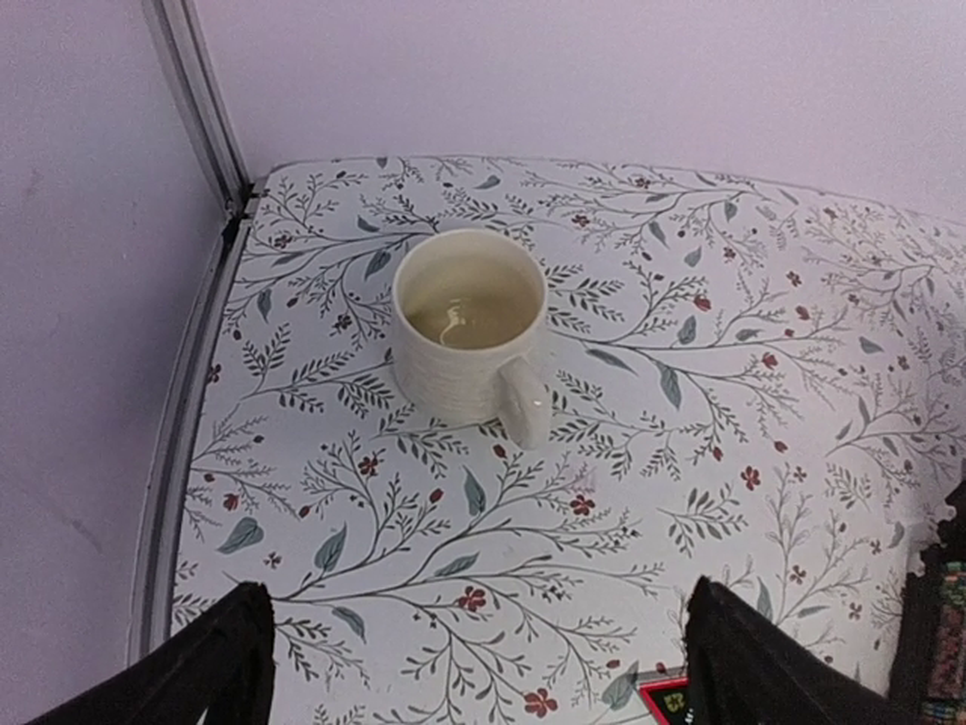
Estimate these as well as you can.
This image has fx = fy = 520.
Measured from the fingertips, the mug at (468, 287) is 268 mm away.
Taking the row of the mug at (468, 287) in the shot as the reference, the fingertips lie below it.
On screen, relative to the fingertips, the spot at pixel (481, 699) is lower.
